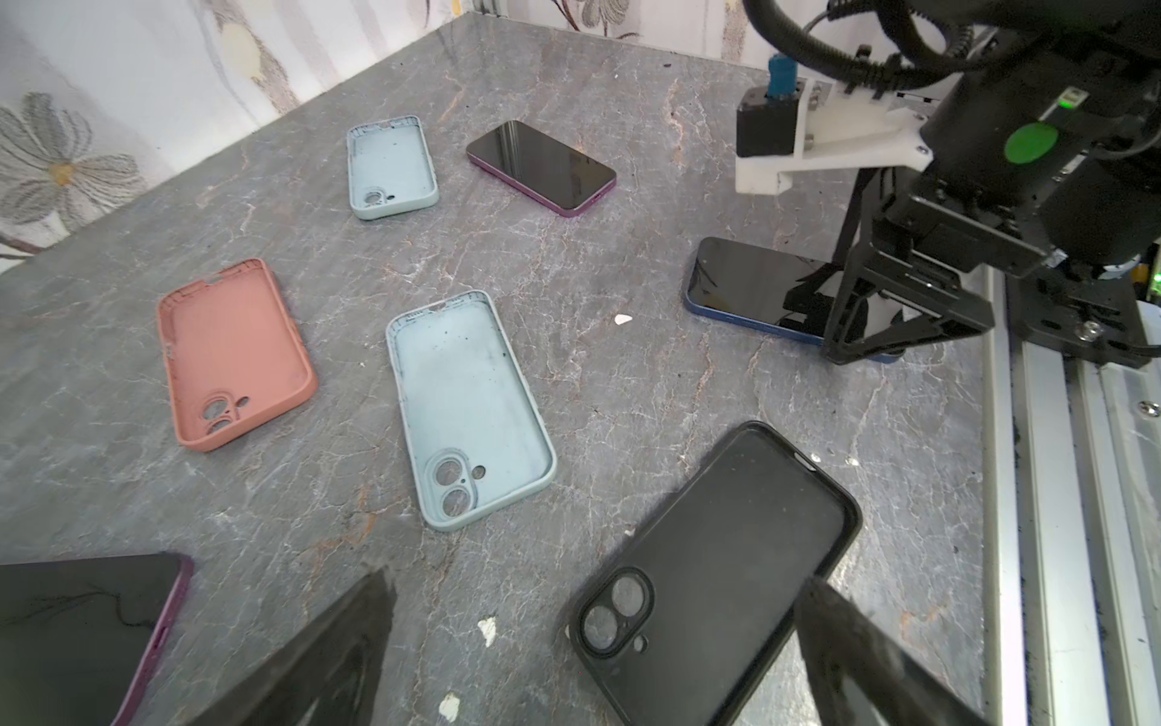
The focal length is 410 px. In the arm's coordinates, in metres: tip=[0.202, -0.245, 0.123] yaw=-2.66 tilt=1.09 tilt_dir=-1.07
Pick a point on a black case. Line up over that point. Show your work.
Black case: at (741, 552)
Going straight down, the gripper lands at: (600, 633)
Offset right in the picture ≈ 0.072 m
Offset up in the picture ≈ 0.032 m
Picture right, in the arm's axes = (cos(yaw), sin(yaw)) = (cos(-2.66), sin(-2.66)) = (-0.886, -0.463)
Picture up, in the arm's axes = (-sin(yaw), cos(yaw)) = (0.463, -0.886)
Move = offset right * picture right + offset up * picture up = 0.072 * (-0.886, -0.463) + 0.032 * (0.463, -0.886) = (-0.049, -0.062) m
New position = tip + move = (0.202, -0.245) + (-0.049, -0.062) = (0.153, -0.307) m
Distance to move = sqrt((-0.049)^2 + (-0.062)^2) = 0.079 m
Lined up already (within 0.02 m)? 0.079 >= 0.02, so no
